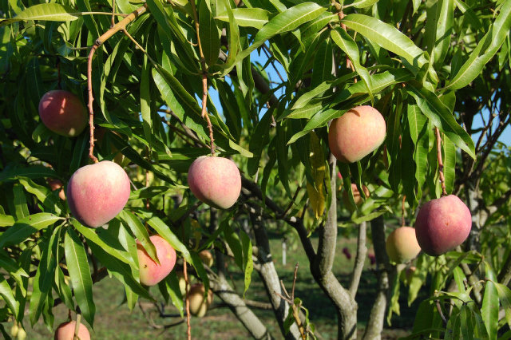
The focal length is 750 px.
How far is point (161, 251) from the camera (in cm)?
139.0
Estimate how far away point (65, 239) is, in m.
1.294
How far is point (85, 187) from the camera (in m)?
1.030
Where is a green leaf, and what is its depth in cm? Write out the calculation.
Position in the image: (80, 274)
Edges: (69, 228), (91, 325)
Apparent span = √((91 - 69)² + (325 - 228)²) = 99 px
Real span ≈ 16.9 cm
Depth = focal length · real span / apparent span = 750 · 16.9 / 99 = 128.0 cm
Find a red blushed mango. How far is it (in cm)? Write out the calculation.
Position in the image: (97, 192)
Edges: (77, 219), (119, 166)
Apparent span = √((119 - 77)² + (219 - 166)²) = 68 px
Real span ≈ 9.4 cm
Depth = focal length · real span / apparent span = 750 · 9.4 / 68 = 103.7 cm
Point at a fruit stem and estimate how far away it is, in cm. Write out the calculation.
Position in the image: (90, 71)
Edges: (89, 157), (144, 4)
Apparent span = √((144 - 89)² + (157 - 4)²) = 163 px
Real span ≈ 23.1 cm
Depth = focal length · real span / apparent span = 750 · 23.1 / 163 = 106.3 cm
